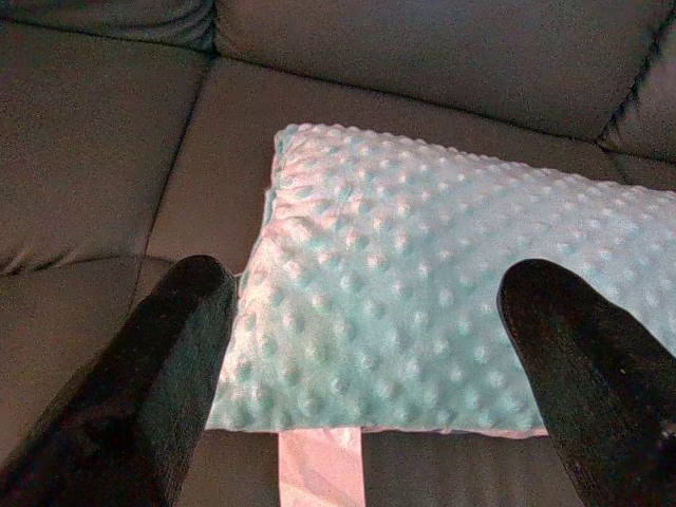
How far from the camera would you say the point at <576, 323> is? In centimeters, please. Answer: The camera is 7.4 cm from the point at <576, 323>.
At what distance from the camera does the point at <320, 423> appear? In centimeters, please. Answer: 22.6 cm from the camera.
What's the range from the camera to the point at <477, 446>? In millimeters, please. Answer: About 275 mm.
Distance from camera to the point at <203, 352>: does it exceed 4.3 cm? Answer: Yes
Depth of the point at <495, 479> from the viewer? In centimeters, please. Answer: Roughly 26.5 cm from the viewpoint.
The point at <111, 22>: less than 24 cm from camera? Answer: No
